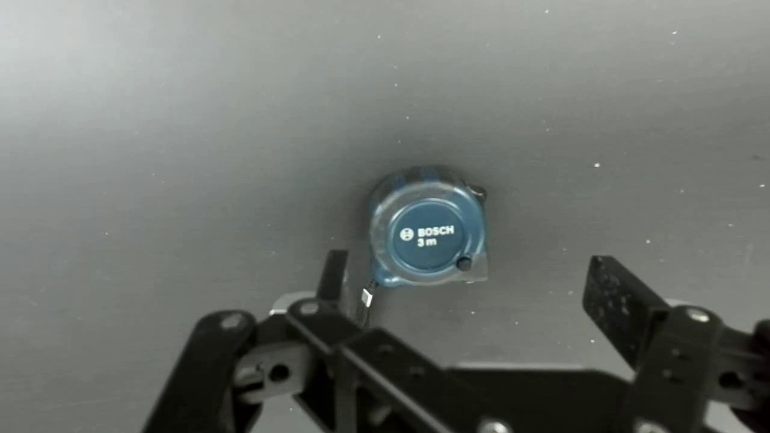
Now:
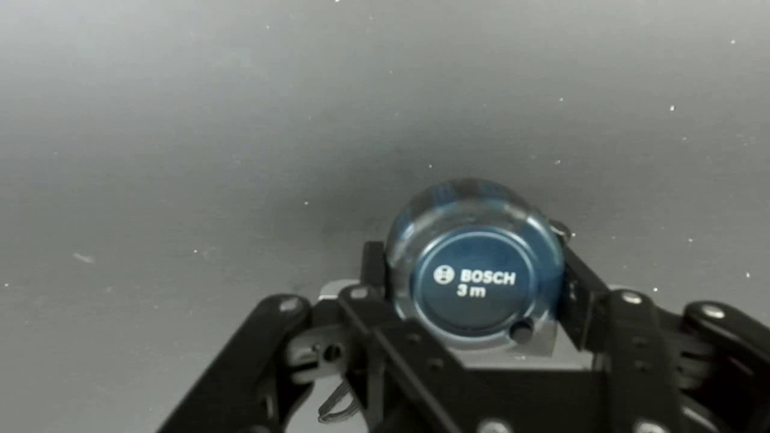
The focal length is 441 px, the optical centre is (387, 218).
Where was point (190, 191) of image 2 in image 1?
hidden
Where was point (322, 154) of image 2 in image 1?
[386, 319]
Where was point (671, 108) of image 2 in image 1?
[648, 241]
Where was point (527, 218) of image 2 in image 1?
moved
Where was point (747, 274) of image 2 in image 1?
hidden
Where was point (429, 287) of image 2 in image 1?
moved
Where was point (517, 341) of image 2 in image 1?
moved
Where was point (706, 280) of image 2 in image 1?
hidden
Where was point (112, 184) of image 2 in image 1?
hidden
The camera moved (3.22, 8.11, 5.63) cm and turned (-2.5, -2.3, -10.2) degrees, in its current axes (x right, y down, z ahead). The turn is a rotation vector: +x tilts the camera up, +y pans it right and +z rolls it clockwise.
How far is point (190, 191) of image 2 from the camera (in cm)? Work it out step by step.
In image 1: hidden, so can't triangulate
Depth ≈ 22.7 cm
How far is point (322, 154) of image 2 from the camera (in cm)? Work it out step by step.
In image 1: (386, 319)
Lens distortion: small
With the camera's turn undone = (386, 319) rotated by (2.5, 2.3, 10.2) degrees = (388, 299)
Parallax in y = 299 − 154 = 145 px
Pixels from centre = 299 − 218 = 81 px
Depth = (focal length × move down − pixels from centre × move ahead) ÷ parallax = (441 × 8.11 − 81 × 5.63) ÷ 145 = (3576.51 − 456.03) ÷ 145 = 3120.48 ÷ 145 = 21.5 cm
